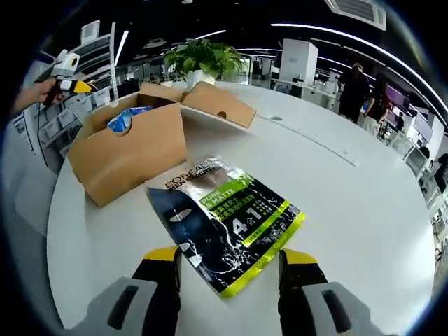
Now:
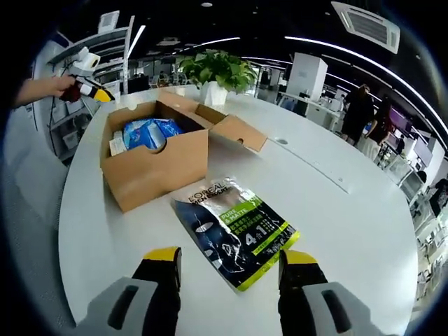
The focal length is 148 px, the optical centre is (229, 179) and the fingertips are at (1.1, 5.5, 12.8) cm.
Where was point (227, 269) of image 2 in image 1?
[208, 267]
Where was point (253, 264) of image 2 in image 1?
[245, 259]
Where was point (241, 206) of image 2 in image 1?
[227, 187]
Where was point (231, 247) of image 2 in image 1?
[213, 238]
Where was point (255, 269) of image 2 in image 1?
[248, 266]
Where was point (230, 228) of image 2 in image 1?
[212, 214]
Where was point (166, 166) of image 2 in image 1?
[136, 149]
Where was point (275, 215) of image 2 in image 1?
[272, 194]
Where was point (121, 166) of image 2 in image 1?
[86, 154]
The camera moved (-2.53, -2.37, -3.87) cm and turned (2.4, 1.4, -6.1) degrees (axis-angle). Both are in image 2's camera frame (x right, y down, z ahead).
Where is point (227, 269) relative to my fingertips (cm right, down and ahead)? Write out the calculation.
In image 1: (208, 267)
Lens distortion: too large to triangulate
Depth: about 14.2 cm
Right of the camera: about -0.2 cm
Down from the camera: about 9.8 cm
From the fingertips = (right, down, depth) - fingertips = (-0.2, 9.8, 14.2) - (1.1, 5.5, 12.8) = (-1.3, 4.3, 1.4) cm
Would closing now pinch that exact spot? no
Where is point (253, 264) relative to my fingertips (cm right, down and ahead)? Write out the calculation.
In image 1: (245, 259)
Lens distortion: too large to triangulate
Depth: about 14.8 cm
Right of the camera: about 2.8 cm
Down from the camera: about 9.7 cm
From the fingertips = (right, down, depth) - fingertips = (2.8, 9.7, 14.8) - (1.1, 5.5, 12.8) = (1.7, 4.2, 2.0) cm
Would closing now pinch that exact spot? no
